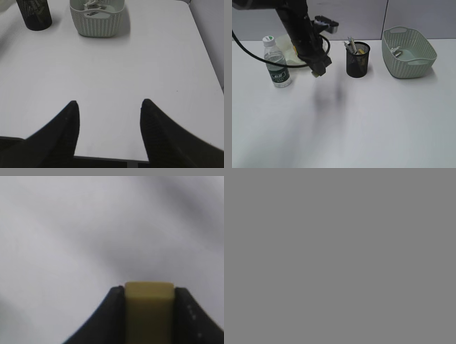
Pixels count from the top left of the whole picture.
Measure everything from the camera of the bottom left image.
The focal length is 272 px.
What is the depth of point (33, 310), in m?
0.212
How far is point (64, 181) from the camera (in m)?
0.192
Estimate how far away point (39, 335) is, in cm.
21.6
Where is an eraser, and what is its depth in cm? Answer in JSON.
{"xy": [148, 321], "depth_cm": 10.9}
